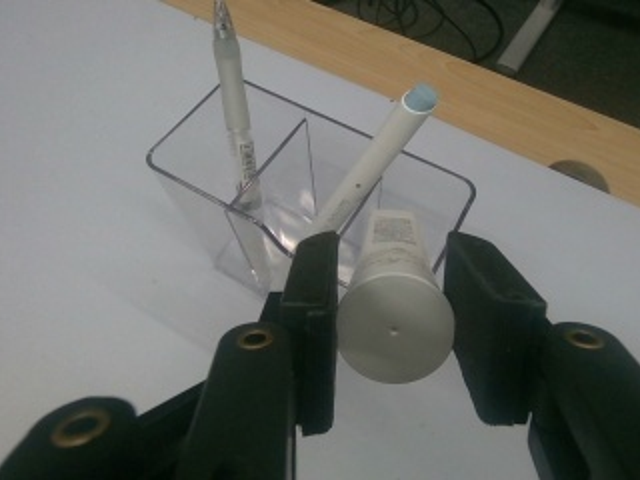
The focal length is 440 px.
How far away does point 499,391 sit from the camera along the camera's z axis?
0.244 ft

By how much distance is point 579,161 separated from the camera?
12.90 inches

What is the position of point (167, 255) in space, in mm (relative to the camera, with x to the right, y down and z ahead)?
(-96, 9, 280)

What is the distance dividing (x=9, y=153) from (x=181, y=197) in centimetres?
21.3

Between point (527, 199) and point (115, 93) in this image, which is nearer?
point (527, 199)

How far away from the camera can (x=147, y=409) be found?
0.235 meters

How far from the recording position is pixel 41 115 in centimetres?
34.4

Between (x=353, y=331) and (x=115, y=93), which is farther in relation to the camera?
(x=115, y=93)

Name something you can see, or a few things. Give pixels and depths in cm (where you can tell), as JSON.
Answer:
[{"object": "clear plastic organizer", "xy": [201, 191]}, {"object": "thin pen", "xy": [233, 103], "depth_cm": 20.3}, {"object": "silver cap", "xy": [395, 323], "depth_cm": 8.6}]

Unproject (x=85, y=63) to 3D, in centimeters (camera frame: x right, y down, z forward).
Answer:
(-19.6, -14.8, 37.3)

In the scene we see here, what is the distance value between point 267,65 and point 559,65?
4.424 ft

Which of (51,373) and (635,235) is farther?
(635,235)

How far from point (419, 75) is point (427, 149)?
0.101m

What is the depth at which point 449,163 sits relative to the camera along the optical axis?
0.308m

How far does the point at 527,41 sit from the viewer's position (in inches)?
54.60

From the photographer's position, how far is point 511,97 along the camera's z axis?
0.363 metres

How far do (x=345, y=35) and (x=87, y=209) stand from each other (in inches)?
10.69

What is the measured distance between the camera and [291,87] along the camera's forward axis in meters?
0.352
